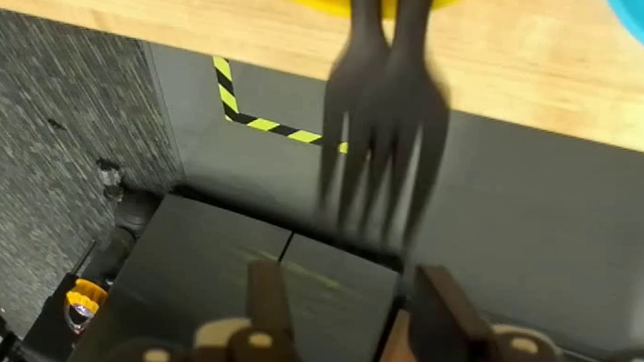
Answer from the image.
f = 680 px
[INFO] lens-to-surface at (88, 340) distance (cm): 205.2
[INFO] the surface at (323, 31) to the surface at (569, 34) dist (cm): 12.1
[INFO] the surface at (549, 49) camera range (cm): 34.4
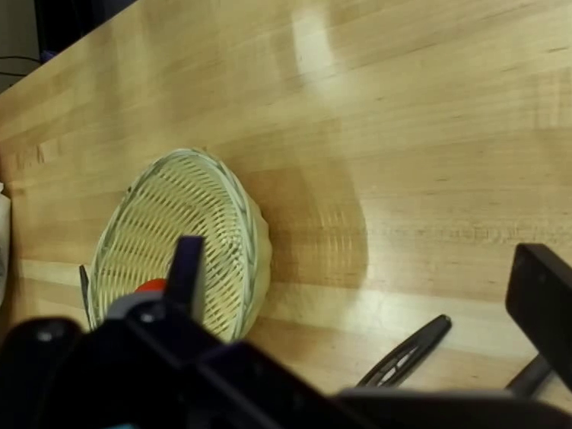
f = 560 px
[INFO] lens-to-surface at (313, 214) distance (cm): 36.8
[INFO] the surface at (313, 214) to the surface at (555, 109) dist (cm): 16.0
[INFO] the surface at (220, 376) camera range (cm): 8.8
